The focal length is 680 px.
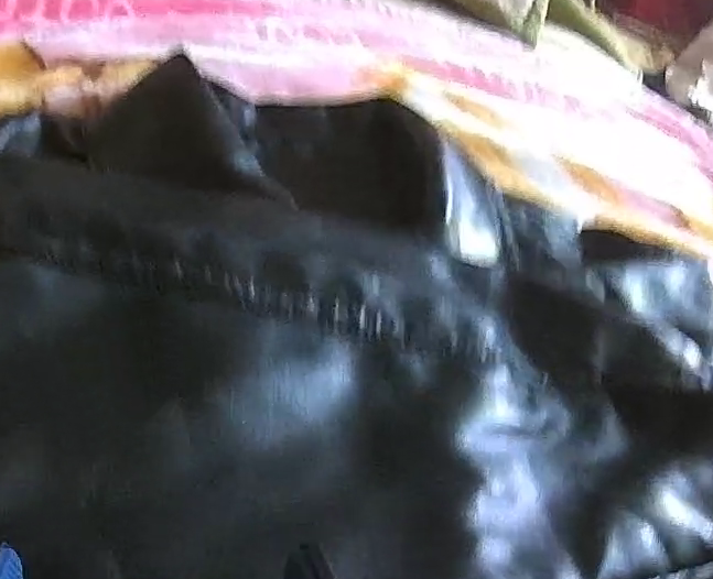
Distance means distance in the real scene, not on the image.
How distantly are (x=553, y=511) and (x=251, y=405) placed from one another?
0.089 m

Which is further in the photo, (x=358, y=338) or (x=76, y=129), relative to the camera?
(x=76, y=129)

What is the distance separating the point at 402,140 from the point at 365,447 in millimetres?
190

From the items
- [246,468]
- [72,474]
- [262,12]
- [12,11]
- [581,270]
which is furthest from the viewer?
[262,12]

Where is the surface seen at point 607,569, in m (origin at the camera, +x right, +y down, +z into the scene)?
(0.074, 0.071, 0.167)

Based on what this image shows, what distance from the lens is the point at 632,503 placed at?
19.2 centimetres

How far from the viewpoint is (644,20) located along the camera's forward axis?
1608 mm

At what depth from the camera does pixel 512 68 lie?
2.087 feet

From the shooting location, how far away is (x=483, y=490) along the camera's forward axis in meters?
0.171

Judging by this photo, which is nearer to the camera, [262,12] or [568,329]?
[568,329]

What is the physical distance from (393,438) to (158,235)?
8.4cm

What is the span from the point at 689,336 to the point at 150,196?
0.769ft

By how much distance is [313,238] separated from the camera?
21.3 centimetres

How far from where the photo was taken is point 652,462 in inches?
8.39

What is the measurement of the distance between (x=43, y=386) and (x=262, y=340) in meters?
0.060

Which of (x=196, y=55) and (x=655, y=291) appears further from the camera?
(x=196, y=55)

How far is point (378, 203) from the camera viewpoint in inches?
10.98

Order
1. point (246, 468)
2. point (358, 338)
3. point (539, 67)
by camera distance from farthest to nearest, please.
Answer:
point (539, 67)
point (358, 338)
point (246, 468)

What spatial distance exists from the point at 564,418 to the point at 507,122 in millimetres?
327

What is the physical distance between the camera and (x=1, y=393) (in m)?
0.129

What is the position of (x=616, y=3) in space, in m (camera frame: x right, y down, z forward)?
(0.724, -0.747, 1.583)

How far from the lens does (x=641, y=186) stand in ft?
1.732

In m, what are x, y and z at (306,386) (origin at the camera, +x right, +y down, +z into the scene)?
(-0.013, 0.025, 0.173)
